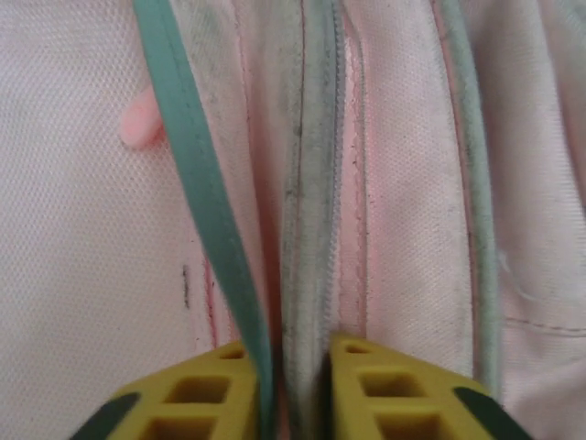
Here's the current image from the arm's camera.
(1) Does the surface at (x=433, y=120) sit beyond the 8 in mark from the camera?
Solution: No.
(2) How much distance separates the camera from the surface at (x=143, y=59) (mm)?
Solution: 100 mm.
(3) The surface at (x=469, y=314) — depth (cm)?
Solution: 9.8 cm.
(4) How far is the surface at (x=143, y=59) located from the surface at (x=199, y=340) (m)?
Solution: 0.081 m.
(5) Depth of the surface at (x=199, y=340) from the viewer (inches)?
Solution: 4.1 in.
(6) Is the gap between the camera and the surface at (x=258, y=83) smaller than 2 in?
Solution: No.
